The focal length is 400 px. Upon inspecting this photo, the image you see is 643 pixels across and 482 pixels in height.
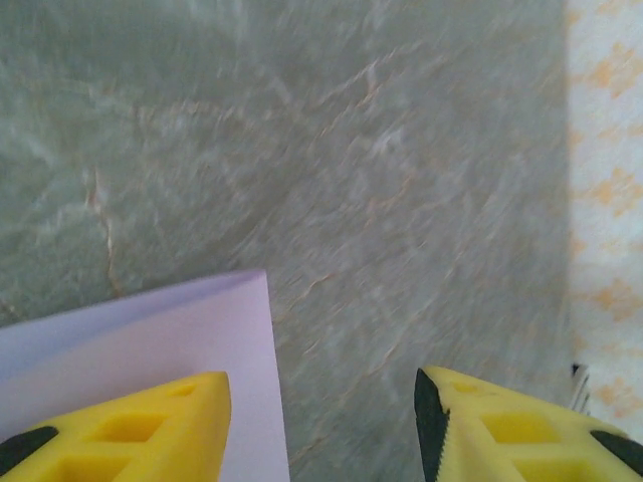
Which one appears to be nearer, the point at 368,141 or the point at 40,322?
the point at 40,322

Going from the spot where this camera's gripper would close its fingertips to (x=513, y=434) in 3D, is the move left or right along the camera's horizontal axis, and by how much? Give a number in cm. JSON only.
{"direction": "right", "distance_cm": 3.5}

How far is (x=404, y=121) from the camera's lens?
7.50 inches

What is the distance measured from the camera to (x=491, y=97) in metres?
0.270

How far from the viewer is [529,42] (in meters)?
0.329

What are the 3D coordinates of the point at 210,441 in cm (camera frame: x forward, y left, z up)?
(8.2, 2.2, -4.1)

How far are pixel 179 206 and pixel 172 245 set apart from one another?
0.011m

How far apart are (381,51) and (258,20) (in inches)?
2.74

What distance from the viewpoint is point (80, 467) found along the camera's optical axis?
0.061 meters

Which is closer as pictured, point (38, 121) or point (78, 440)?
point (78, 440)

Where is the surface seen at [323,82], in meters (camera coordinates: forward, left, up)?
(0.149, -0.002, 0.060)

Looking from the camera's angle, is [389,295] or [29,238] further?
[389,295]

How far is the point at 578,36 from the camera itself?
0.473 metres

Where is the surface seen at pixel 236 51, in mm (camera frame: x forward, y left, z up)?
(121, 25, 59)

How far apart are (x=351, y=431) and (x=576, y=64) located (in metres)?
0.529

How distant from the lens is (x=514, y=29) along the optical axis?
30.1 centimetres

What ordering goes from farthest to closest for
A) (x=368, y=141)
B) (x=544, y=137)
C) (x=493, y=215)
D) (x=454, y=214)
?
(x=544, y=137) → (x=493, y=215) → (x=454, y=214) → (x=368, y=141)

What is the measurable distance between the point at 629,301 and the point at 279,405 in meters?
0.550

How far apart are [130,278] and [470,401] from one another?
0.273 feet

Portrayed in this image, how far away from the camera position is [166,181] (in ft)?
0.349

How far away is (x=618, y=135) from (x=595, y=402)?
365 millimetres

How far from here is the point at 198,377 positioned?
0.086m

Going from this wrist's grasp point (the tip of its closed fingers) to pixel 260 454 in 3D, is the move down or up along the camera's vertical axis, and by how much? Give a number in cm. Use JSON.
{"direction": "down", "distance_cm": 3.7}

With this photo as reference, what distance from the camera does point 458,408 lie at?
0.227 ft

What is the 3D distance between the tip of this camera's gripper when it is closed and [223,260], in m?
0.049

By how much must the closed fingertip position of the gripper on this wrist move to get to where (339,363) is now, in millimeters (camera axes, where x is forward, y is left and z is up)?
(68, -8, -15)

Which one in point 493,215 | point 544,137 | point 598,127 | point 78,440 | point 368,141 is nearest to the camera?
point 78,440
